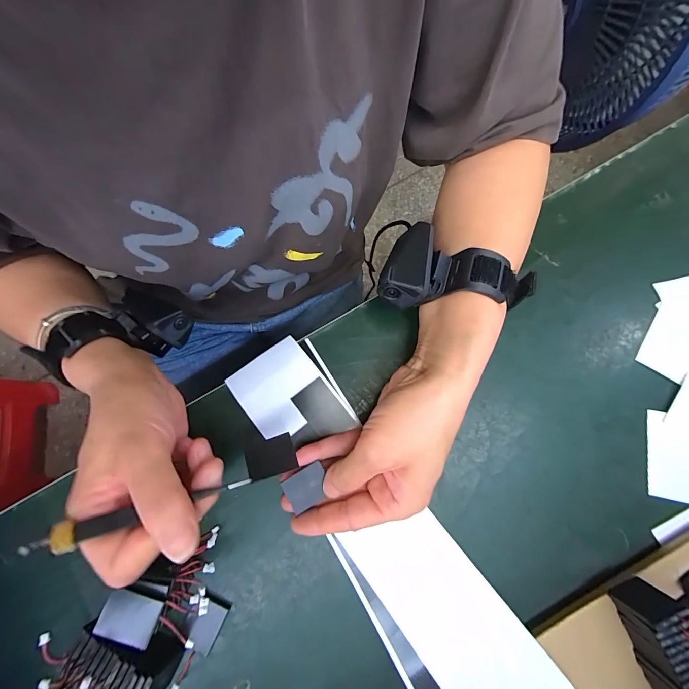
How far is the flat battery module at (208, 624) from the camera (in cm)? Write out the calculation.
Edge pixels: (219, 598), (193, 651)
Actual size ≈ 4.2 cm
Size in the image = sqrt((219 - 193)^2 + (651 - 598)^2) = 59 px
Focal length ≈ 320 px
Distance = focal length * actual size / size in the image = 320 * 4.2 / 59 = 22.8 cm
